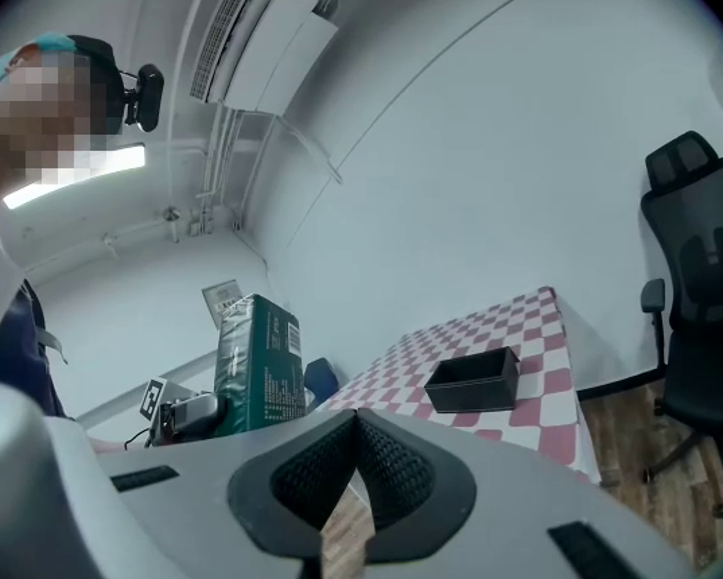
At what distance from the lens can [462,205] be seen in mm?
1008

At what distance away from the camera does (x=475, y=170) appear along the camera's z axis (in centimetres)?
90.8

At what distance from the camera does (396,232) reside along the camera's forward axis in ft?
4.318

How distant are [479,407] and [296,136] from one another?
2133mm

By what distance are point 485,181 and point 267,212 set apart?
227.4 cm

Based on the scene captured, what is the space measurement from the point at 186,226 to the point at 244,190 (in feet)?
2.914

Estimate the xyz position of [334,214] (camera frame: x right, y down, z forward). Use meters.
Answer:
(-0.218, -0.614, 1.623)

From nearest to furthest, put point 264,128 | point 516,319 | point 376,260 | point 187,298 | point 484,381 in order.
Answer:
point 484,381, point 516,319, point 376,260, point 264,128, point 187,298

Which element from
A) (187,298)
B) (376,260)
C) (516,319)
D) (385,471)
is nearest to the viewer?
(385,471)

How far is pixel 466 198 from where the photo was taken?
3.226 ft

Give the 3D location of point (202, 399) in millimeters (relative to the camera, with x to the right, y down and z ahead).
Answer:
(-159, 106, 154)

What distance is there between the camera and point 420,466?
5.5 centimetres

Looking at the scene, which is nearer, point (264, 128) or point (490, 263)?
point (490, 263)

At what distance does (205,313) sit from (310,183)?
1857 mm

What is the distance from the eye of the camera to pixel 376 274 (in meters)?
1.519

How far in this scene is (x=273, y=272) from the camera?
8.473ft

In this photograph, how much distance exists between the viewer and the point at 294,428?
0.252ft

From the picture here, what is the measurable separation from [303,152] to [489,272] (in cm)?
178.2

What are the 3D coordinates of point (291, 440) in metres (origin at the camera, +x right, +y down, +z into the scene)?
(-0.028, 0.059, 0.065)

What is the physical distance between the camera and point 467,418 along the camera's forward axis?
1.281 feet

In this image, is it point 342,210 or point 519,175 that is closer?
point 519,175

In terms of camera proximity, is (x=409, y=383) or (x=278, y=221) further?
(x=278, y=221)

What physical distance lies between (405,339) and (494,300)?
62.2 cm
